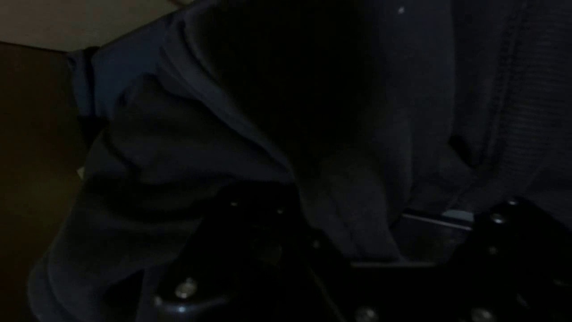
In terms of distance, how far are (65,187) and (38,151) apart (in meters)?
0.033

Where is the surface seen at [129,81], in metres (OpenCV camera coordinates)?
(-0.130, -0.067, 0.270)

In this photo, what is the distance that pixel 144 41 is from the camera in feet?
0.846

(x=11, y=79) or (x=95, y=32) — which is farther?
(x=95, y=32)

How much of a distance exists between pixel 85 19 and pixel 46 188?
0.129 meters

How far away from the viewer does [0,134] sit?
22.1cm

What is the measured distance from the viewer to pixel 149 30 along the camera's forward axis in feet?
0.836

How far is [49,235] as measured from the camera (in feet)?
0.750

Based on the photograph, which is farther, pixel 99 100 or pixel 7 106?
pixel 99 100

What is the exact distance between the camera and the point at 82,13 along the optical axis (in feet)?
0.780

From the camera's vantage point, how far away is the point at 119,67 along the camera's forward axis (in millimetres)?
272

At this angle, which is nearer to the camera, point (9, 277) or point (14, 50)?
point (9, 277)

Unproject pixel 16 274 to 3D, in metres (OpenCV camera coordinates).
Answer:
(-0.163, 0.067, 0.197)

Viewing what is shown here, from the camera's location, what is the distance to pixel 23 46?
0.255 meters

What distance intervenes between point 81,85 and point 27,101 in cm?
4.7

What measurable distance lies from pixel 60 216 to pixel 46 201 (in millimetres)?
15

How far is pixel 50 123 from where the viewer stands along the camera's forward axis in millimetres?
258
